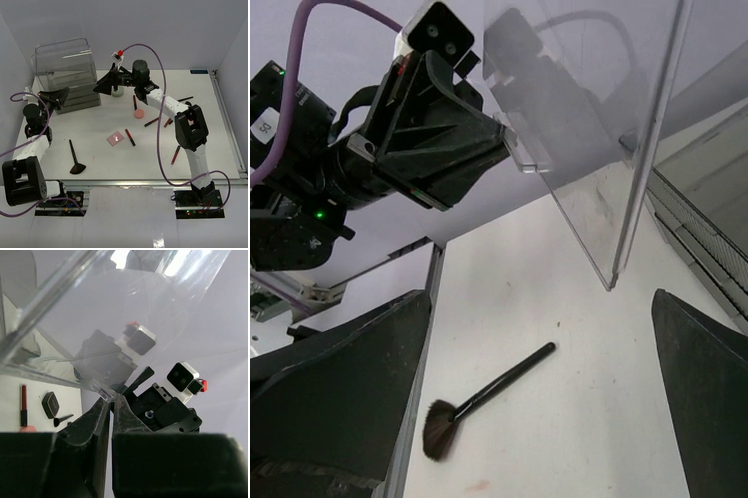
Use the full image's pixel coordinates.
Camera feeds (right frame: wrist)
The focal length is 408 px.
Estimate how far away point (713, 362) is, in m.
0.092
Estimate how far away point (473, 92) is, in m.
0.307
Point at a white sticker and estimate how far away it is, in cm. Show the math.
Location: (262, 125)
Endpoints: (256, 137), (278, 113)
Size in pixels = sqrt((278 - 256)^2 + (137 - 113)^2) = 33 px
Actual size: about 2.3 cm
Depth = focal length * actual size / size in pixels = 408 * 2.3 / 33 = 28.4 cm
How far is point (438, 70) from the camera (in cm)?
27.1
